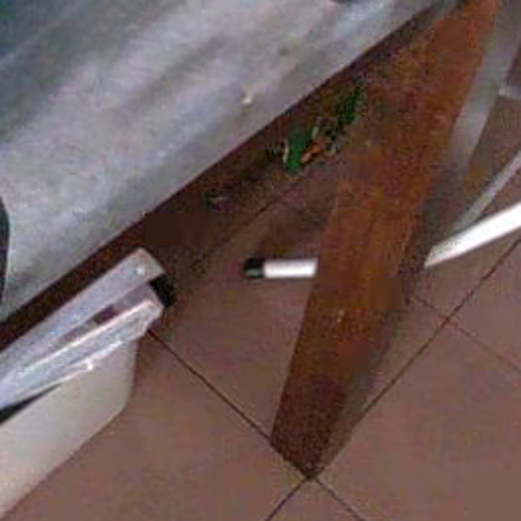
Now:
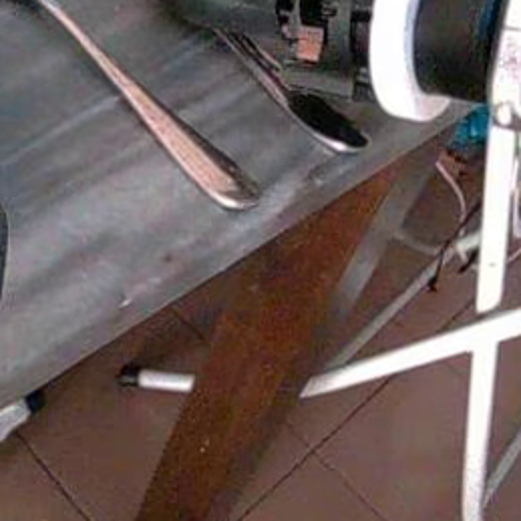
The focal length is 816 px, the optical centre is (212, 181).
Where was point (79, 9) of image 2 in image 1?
out of view
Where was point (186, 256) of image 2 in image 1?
[302, 49]
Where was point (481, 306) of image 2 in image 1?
out of view
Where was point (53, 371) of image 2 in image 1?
[184, 175]
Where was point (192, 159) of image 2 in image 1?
out of view
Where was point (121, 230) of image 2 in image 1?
[230, 33]
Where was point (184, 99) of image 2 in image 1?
out of view
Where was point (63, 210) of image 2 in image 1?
[167, 23]
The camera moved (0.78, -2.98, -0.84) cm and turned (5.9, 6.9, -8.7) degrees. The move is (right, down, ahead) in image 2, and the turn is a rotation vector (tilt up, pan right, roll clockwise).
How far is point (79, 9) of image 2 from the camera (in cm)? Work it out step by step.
Same point in image 1: out of view, so can't triangulate
Estimated depth ≈ 29.1 cm
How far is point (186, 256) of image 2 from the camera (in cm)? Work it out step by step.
Same point in image 1: (302, 49)
Lens distortion: small
Corrected for the turn = (302, 49) rotated by (-5.9, -6.9, 8.7) degrees = (215, 142)
Disparity in y = 142 - 256 = -114 px
Pixels from centre = 142 - 181 = -39 px
Depth = (focal length × move down - pixels from centre × move ahead) / disparity = (816 × (-2.98) - (-39) × (-0.84)) / (-114) = (-2431.68 - 32.76) / (-114) = -2464.44 / (-114) = 21.6 cm
